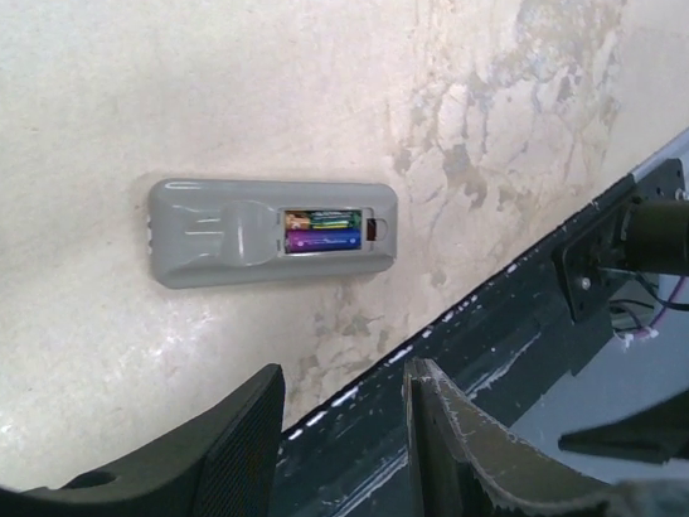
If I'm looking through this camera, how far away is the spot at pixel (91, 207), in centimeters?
23.7 cm
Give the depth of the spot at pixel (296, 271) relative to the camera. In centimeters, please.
27.4 cm
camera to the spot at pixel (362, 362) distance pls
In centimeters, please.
32.4 cm
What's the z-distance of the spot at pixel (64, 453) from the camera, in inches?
9.4 in
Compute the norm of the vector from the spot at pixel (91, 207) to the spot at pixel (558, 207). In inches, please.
13.0 in
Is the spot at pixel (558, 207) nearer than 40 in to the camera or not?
Yes
